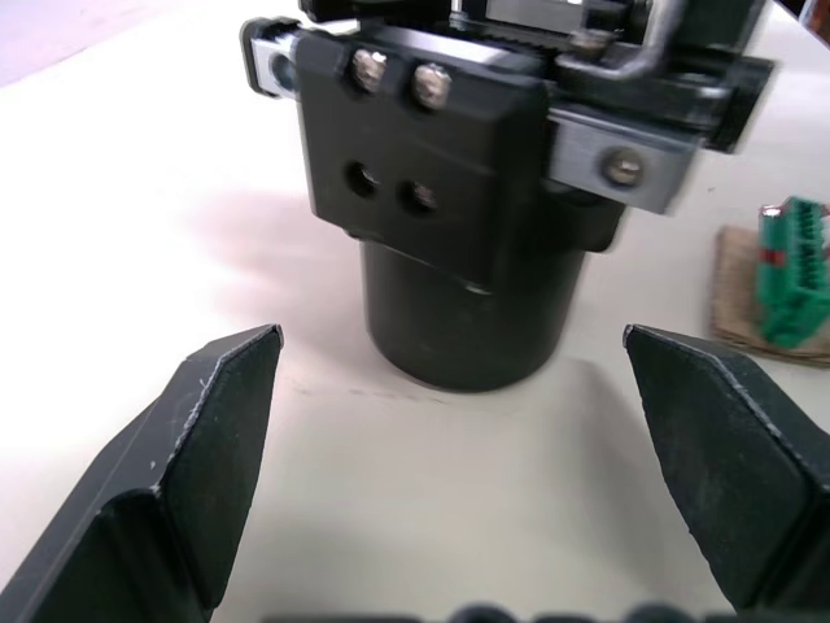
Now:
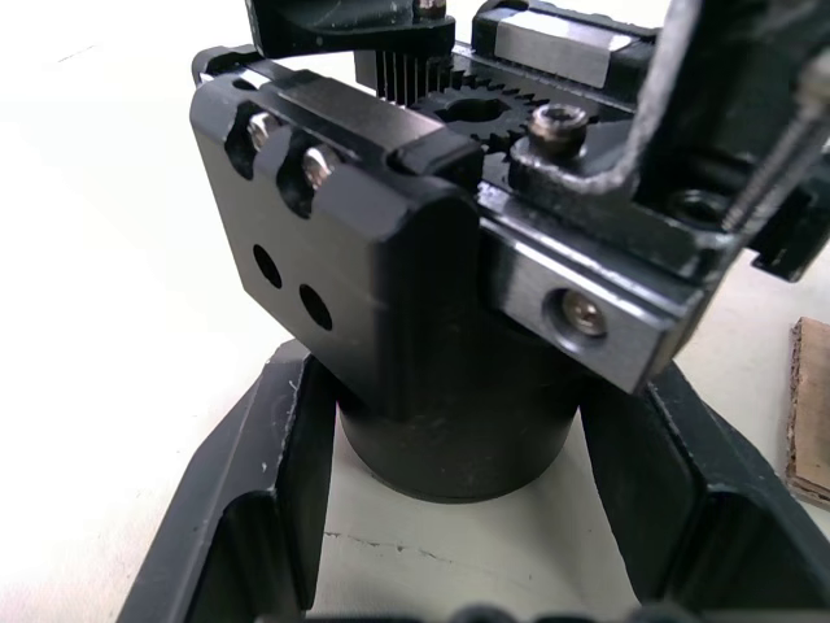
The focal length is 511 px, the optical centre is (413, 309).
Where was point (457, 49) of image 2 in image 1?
[453, 16]
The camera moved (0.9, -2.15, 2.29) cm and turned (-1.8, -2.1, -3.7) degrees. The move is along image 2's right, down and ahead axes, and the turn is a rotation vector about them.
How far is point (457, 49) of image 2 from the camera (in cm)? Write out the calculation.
In image 1: (453, 16)
Lens distortion: small
Corrected for the turn = (453, 16) rotated by (1.8, 2.1, 3.7) degrees = (493, -3)
Parallax in y = -3 - 49 = -52 px
Pixels from centre = -3 - 309 = -312 px
Depth = (focal length · move down - pixels from centre · move ahead) / parallax = (511 · (-2.15) - (-312) · 2.29) / (-52) = (-1098.65 - (-714.48)) / (-52) = -384.17 / (-52) = 7.4 cm
